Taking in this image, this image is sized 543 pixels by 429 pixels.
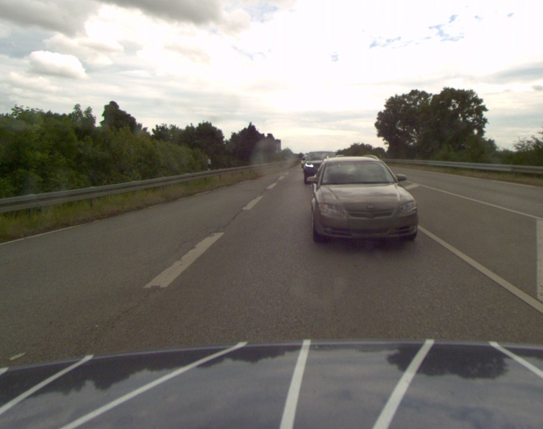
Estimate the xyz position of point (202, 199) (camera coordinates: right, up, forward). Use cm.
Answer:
(-252, 61, 1413)

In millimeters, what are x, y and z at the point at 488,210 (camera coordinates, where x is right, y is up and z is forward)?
(5765, 93, 9169)

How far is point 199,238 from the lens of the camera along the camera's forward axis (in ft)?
25.4

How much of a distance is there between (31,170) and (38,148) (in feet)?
4.86

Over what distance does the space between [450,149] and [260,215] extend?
3238cm

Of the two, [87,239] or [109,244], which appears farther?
[87,239]

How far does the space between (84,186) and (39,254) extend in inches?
719

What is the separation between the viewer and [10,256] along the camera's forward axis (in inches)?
283

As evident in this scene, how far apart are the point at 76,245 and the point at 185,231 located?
2.07m

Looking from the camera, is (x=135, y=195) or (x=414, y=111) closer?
(x=135, y=195)

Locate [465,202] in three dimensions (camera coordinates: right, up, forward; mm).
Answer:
(5997, 370, 10719)

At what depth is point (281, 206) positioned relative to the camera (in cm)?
1164

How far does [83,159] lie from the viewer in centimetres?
2393

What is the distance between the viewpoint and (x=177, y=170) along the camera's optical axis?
35.8 metres

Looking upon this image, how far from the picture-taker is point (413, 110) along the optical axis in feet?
141

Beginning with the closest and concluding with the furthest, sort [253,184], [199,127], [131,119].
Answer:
[253,184]
[131,119]
[199,127]

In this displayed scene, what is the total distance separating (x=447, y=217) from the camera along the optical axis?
8.48 meters

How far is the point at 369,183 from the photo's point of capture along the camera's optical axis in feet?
23.8

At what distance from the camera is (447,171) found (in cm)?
2363

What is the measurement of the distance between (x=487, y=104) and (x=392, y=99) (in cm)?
1246

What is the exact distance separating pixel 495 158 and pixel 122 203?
69.4ft

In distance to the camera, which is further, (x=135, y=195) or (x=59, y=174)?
(x=59, y=174)

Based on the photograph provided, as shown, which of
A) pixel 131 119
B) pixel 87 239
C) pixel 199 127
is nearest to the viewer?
pixel 87 239
